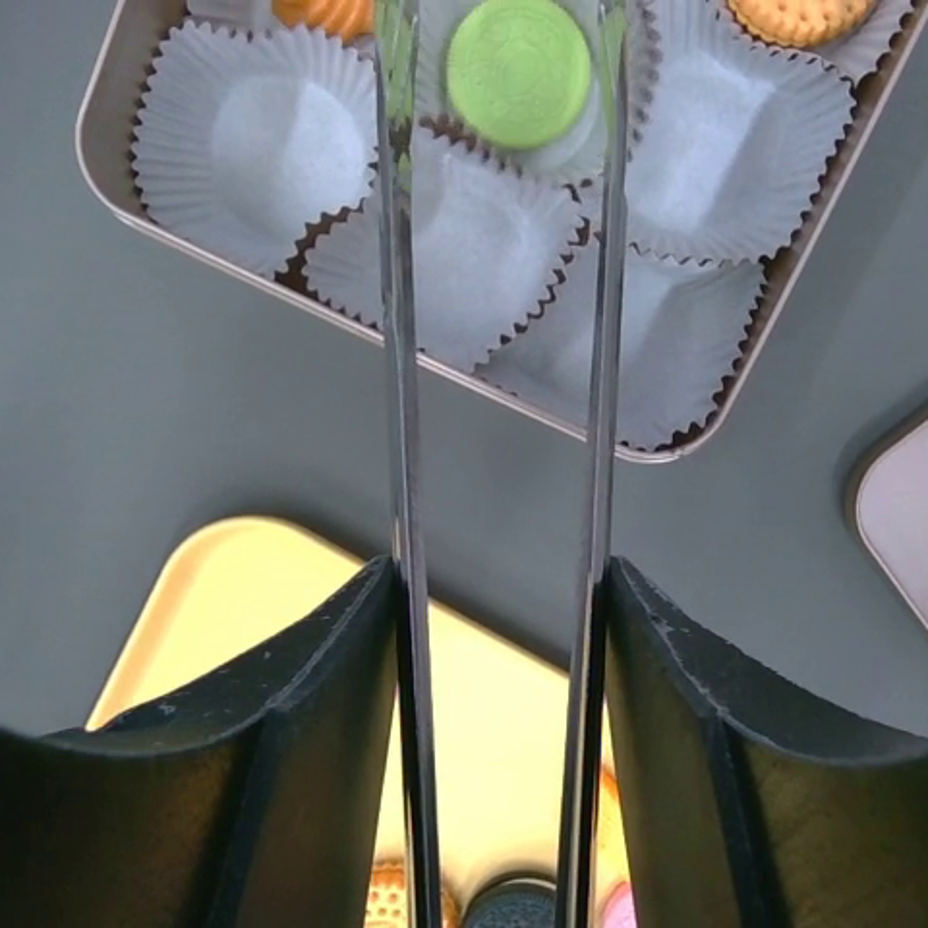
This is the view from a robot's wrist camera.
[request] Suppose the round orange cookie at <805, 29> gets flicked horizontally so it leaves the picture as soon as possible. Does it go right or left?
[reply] right
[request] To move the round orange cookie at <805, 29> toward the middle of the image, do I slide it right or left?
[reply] left
